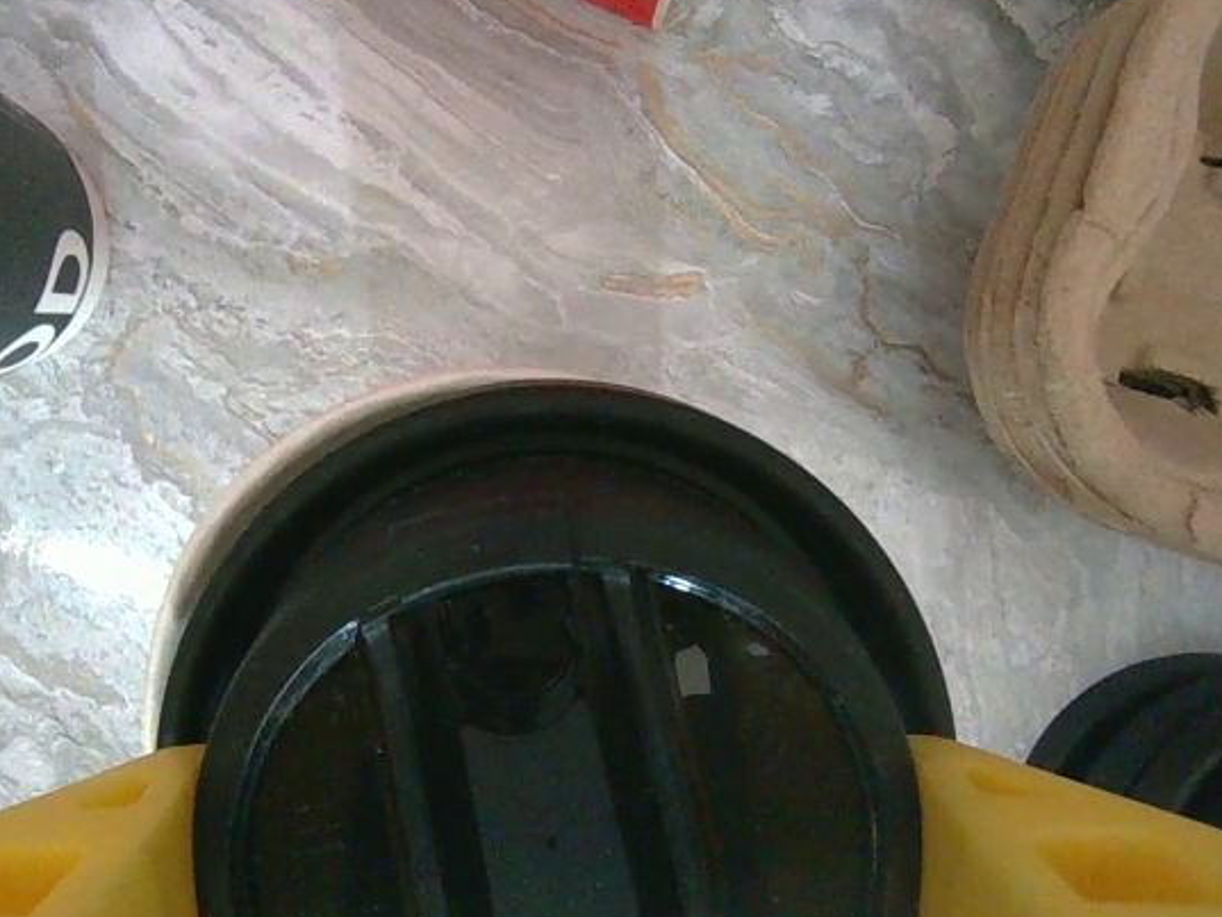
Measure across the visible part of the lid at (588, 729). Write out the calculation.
Physical size: about 6.4 cm
Edges: (212, 729), (904, 729)
Size in pixels = 904 - 212 = 692 px
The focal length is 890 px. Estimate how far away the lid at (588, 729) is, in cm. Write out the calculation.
Depth = focal length * physical size / size in pixels = 890 * 6.4 / 692 = 8.2 cm
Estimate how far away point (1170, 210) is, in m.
0.180
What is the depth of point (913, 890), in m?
0.083
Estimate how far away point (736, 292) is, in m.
0.210
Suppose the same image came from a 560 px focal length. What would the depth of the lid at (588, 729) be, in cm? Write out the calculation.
Depth = focal length * physical size / size in pixels = 560 * 6.4 / 692 = 5.2 cm
